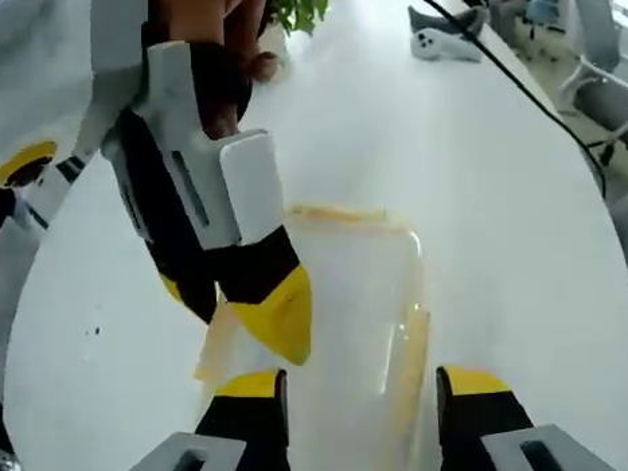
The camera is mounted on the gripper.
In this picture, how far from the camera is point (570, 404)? about 114mm
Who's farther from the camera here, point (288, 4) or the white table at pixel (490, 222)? point (288, 4)
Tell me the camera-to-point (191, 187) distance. about 82mm
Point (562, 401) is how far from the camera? about 118mm
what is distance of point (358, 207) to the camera about 270mm
